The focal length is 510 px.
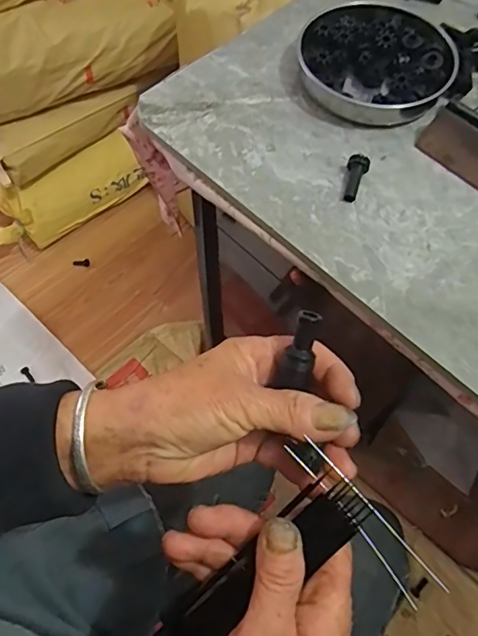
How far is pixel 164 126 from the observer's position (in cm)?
44.3

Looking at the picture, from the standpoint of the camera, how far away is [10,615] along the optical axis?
1.272 ft

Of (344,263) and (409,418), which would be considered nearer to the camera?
(344,263)

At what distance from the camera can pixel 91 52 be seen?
3.400ft

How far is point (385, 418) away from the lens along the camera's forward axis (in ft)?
3.636

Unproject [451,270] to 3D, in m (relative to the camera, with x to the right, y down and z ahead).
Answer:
(0.161, -0.036, 0.382)

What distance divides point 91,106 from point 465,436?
1.058 meters

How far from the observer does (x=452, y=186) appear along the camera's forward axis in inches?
16.58

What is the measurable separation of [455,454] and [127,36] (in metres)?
1.092

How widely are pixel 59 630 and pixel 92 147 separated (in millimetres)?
1079

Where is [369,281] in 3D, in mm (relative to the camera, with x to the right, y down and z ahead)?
(98, -27, 378)

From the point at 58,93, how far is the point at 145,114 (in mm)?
751

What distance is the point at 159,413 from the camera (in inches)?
9.84

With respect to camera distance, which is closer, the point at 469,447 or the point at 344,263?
the point at 344,263

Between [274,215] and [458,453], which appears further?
[458,453]

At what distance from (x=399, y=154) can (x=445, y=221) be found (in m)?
0.076

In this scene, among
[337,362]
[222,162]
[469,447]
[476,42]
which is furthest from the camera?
[469,447]

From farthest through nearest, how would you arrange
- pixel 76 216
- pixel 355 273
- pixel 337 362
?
pixel 76 216, pixel 355 273, pixel 337 362

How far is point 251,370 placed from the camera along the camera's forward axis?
281 millimetres

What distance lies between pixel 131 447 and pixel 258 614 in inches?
3.89

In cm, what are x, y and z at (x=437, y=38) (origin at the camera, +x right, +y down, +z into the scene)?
(18.2, -25.8, 46.4)

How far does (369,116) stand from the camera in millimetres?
438

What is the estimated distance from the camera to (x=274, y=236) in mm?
400
